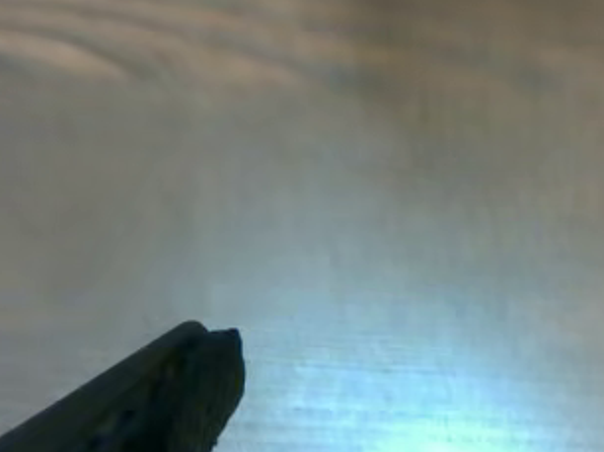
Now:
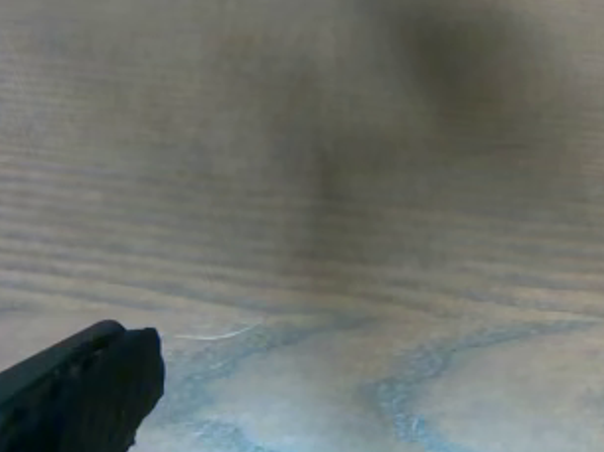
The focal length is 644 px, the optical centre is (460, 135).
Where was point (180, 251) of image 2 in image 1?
out of view
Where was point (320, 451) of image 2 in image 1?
out of view
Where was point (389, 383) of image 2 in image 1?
out of view
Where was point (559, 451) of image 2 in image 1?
out of view
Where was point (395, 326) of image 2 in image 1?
out of view
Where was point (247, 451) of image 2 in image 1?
out of view
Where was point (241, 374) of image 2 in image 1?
out of view
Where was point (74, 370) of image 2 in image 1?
on the gripper
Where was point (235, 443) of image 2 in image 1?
out of view
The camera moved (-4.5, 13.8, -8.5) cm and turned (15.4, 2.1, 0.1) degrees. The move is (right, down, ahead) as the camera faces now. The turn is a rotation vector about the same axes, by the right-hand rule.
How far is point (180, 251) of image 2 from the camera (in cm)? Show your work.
In image 1: out of view, so can't triangulate
Estimated depth ≈ 28.7 cm
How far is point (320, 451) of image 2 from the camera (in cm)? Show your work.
In image 1: out of view, so can't triangulate
Estimated depth ≈ 27.1 cm
